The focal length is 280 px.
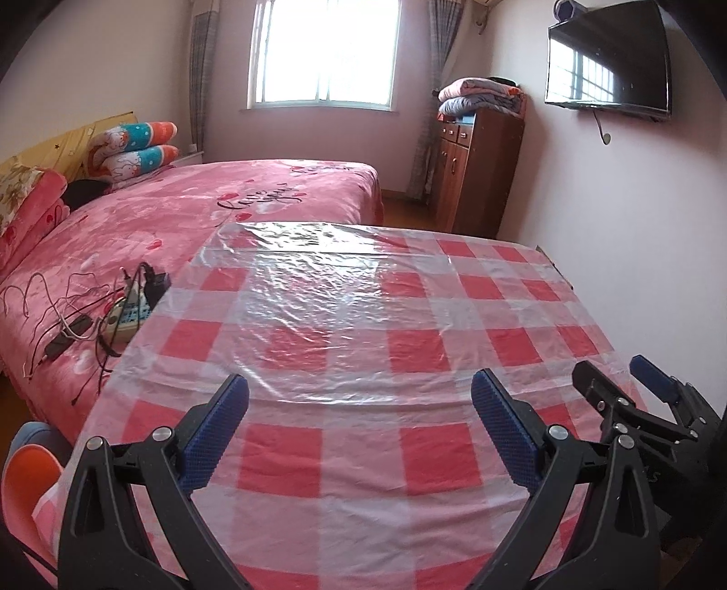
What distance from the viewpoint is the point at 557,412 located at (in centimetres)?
19.8

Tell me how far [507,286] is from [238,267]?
382 millimetres

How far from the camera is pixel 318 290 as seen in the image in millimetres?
328

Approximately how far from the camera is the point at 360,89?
2.071m

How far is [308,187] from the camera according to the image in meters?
1.004

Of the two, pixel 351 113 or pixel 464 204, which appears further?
pixel 351 113

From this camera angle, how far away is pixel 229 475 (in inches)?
5.81

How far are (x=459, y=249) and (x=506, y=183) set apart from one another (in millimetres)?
1313

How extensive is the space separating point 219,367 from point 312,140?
2622 millimetres

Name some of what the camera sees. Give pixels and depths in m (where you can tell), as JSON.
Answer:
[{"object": "wooden cabinet", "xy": [477, 168], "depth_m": 1.361}, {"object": "bright window", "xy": [324, 54]}, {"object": "pink bed", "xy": [181, 227], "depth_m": 0.694}]

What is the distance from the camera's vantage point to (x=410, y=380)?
0.232 meters

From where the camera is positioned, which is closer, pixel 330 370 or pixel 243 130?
pixel 330 370

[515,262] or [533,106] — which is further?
[533,106]

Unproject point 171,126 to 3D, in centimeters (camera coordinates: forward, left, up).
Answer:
(148.0, 143.9, 130.7)

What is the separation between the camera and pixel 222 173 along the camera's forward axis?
4.196ft

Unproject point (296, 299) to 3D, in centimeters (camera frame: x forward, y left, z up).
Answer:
(31.1, 7.1, -0.3)

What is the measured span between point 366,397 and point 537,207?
1.346 metres

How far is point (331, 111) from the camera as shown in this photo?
7.081 ft
